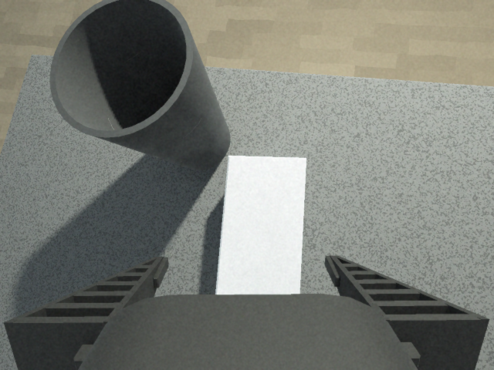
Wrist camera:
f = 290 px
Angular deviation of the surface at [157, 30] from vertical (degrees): 6
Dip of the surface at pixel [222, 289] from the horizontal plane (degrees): 0
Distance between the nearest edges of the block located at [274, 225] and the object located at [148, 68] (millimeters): 13
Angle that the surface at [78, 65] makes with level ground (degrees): 85
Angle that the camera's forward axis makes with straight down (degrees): 15
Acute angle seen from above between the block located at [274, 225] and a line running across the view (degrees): 85
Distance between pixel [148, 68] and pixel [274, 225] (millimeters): 122
